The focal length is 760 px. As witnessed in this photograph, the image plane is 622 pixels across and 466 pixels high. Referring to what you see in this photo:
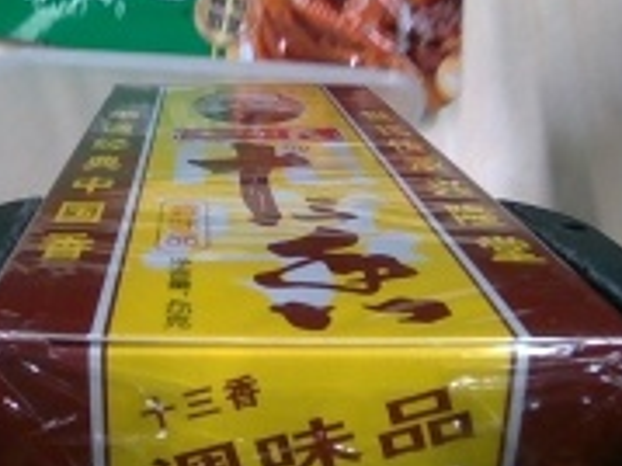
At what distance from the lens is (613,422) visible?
7.5 centimetres

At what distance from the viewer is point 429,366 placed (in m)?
0.07

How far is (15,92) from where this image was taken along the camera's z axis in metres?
0.19

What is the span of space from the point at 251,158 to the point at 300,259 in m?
0.05

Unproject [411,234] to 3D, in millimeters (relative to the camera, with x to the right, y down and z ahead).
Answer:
(12, 0, 94)

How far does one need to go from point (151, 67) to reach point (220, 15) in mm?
112

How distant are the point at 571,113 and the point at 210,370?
27.5cm

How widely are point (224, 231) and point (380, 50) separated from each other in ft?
0.73

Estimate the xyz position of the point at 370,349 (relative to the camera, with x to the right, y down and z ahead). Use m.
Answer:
(0.005, 0.010, 0.069)

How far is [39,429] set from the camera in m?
0.07

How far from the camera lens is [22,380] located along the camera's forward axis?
0.215 feet

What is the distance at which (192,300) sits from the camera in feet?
0.24

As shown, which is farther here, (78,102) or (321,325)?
(78,102)

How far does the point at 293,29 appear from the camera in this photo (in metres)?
0.29

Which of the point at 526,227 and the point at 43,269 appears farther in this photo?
the point at 526,227

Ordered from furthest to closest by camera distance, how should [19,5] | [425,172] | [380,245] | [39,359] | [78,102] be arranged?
[19,5]
[78,102]
[425,172]
[380,245]
[39,359]

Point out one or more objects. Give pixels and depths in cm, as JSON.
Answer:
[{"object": "yellow-and-maroon box", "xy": [300, 363], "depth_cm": 6.8}]

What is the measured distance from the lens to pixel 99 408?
0.07 meters
